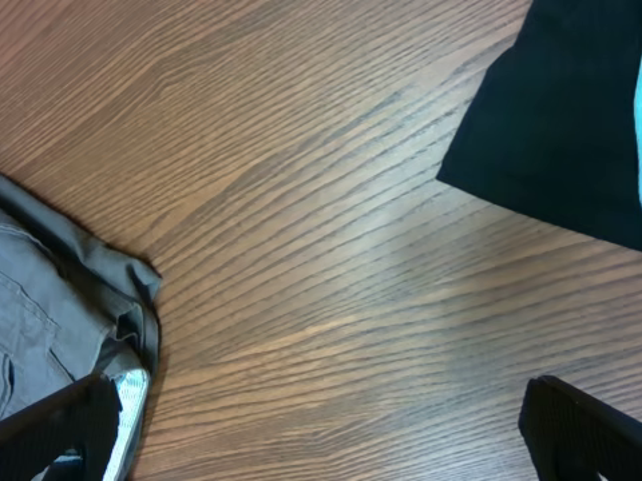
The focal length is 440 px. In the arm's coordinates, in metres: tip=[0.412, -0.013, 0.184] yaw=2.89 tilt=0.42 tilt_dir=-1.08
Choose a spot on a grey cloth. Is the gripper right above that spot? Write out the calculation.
Grey cloth: pixel (27, 309)
Going straight down, the gripper lands at: (408, 257)
Gap right in the image ~ -0.309 m
Gap up in the image ~ -0.058 m
Image right, in the arm's axes = (cos(yaw), sin(yaw)) = (cos(2.89), sin(2.89)) = (-0.969, 0.249)
Image up, in the arm's axes = (-sin(yaw), cos(yaw)) = (-0.249, -0.969)
Move = gap right * image right + gap up * image up = -0.309 * (-0.969, 0.249) + (-0.058) * (-0.249, -0.969) = (0.314, -0.021) m
New position = tip + move = (0.412, -0.013) + (0.314, -0.021) = (0.726, -0.034) m
Length of the move = sqrt(0.314**2 + (-0.021)**2) = 0.315 m
Lined up (within 0.02 m)? 0.315 >= 0.02, so no
